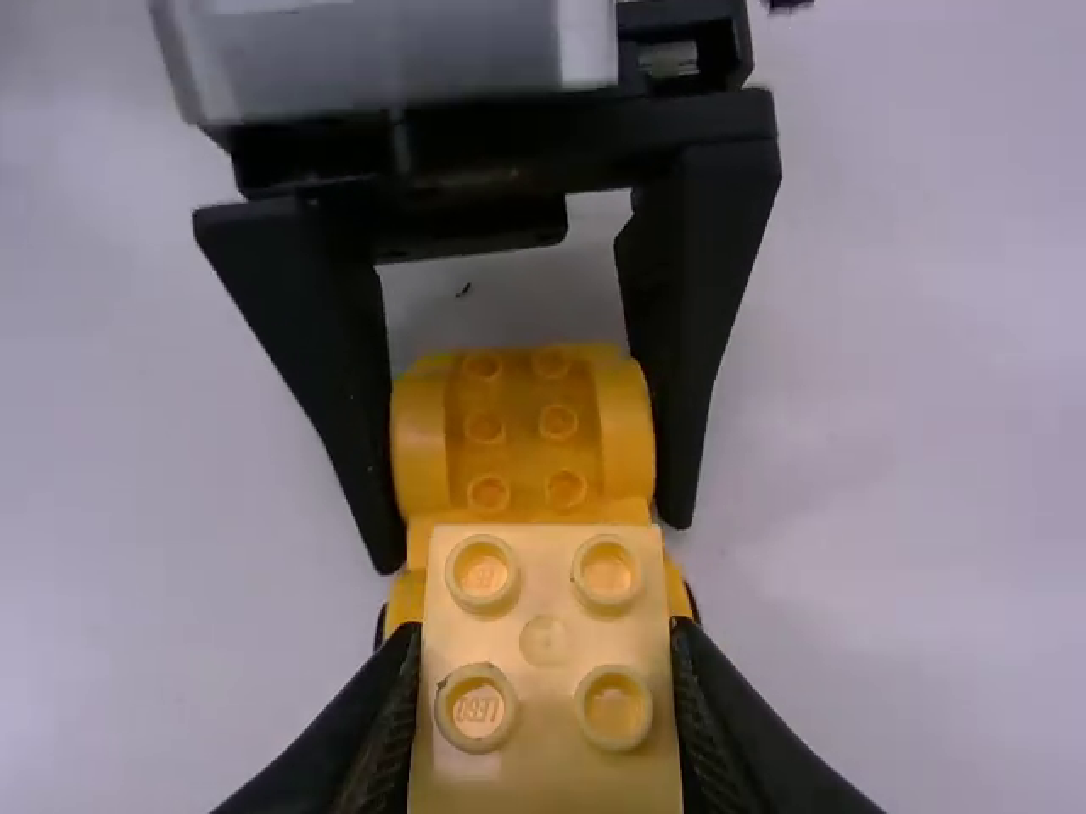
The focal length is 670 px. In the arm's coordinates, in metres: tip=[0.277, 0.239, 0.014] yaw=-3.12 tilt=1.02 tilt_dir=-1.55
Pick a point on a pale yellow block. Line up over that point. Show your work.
Pale yellow block: at (543, 685)
Where the gripper would land: (549, 658)
Gap right in the image ≈ 0.000 m
Gap up in the image ≈ -0.006 m
Image right, in the arm's axes = (cos(yaw), sin(yaw)) = (cos(-3.12), sin(-3.12)) = (-1.000, -0.022)
Image up, in the arm's axes = (-sin(yaw), cos(yaw)) = (0.022, -1.000)
Move = gap right × image right + gap up × image up = 0.000 × (-1.000, -0.022) + (-0.006) × (0.022, -1.000) = (0.000, 0.006) m
Goal = tip + move = (0.277, 0.239) + (0.000, 0.006) = (0.277, 0.245) m
Distance to move = √(0.000² + 0.006²) = 0.006 m
Already lined up (within 0.02 m)? 0.006 < 0.02, so yes
